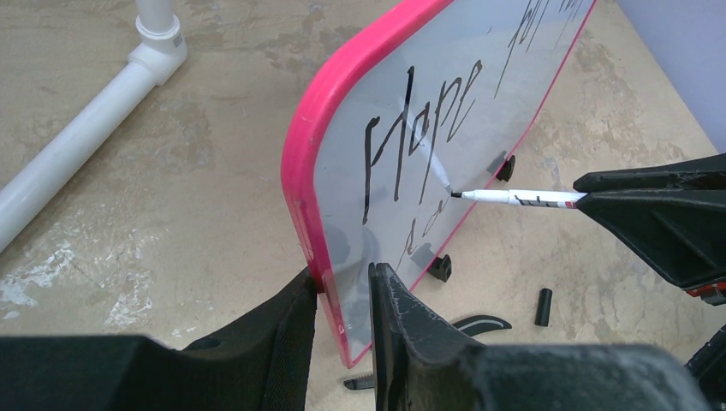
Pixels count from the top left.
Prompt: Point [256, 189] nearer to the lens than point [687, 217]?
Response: no

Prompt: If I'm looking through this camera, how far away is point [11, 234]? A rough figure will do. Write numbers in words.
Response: twenty-six centimetres

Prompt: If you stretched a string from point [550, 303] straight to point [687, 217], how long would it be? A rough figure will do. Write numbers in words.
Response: twenty-two centimetres

